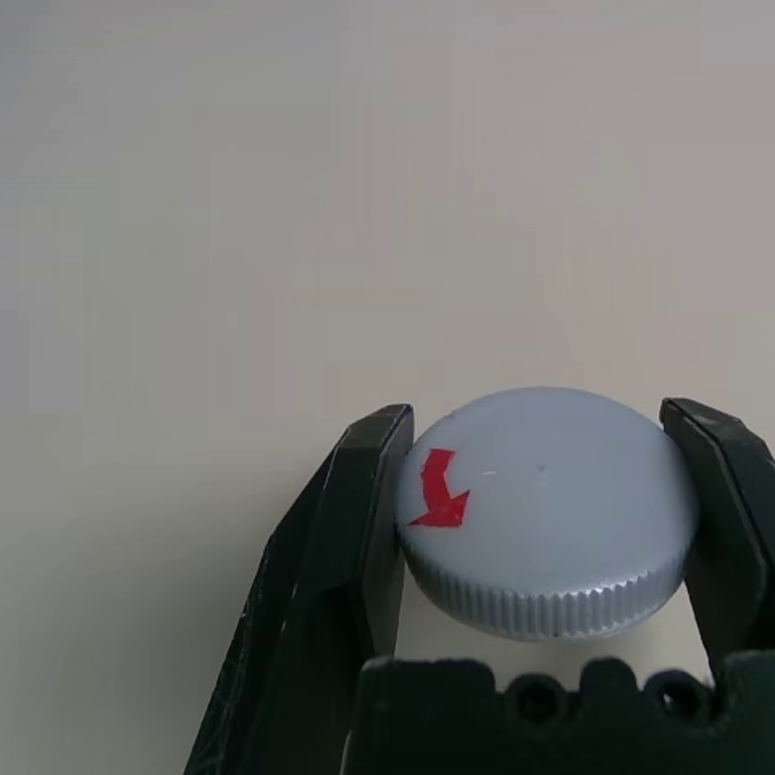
* **the cap at (544, 507)_width:** 0.046 m
